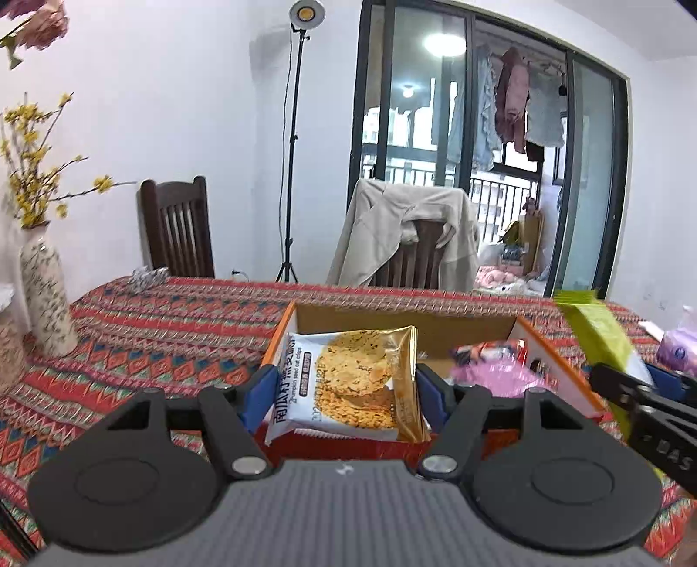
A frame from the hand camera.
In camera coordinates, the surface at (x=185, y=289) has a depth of 622 mm.
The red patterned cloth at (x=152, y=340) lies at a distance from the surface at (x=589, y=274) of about 3042 mm.
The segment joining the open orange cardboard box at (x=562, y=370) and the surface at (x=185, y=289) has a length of 669 mm.
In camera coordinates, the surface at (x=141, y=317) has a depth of 488 mm.
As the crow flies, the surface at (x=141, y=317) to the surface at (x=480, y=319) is 549 mm.
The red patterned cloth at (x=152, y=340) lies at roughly 424 mm from the camera.
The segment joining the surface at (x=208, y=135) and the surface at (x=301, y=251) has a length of 903 mm.
